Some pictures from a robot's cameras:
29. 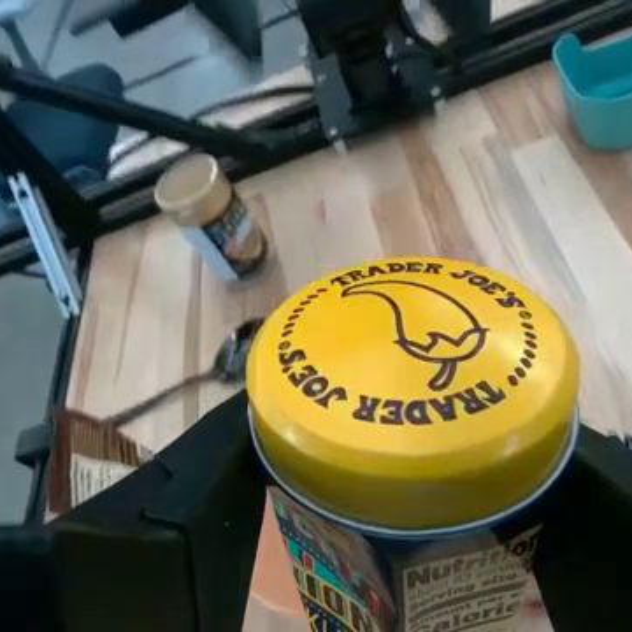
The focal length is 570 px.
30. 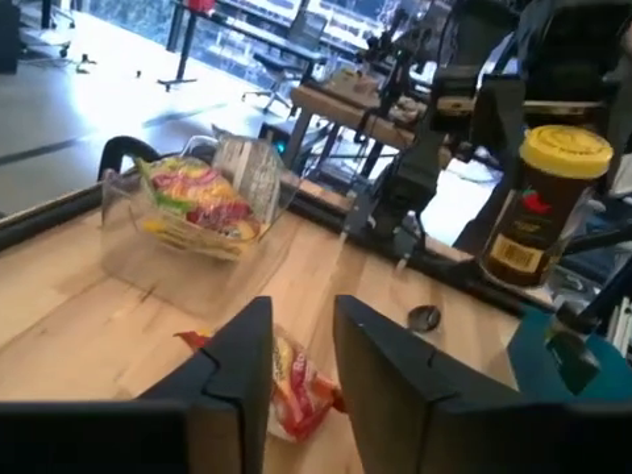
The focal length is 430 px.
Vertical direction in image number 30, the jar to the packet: down.
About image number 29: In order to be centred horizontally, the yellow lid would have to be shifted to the left.
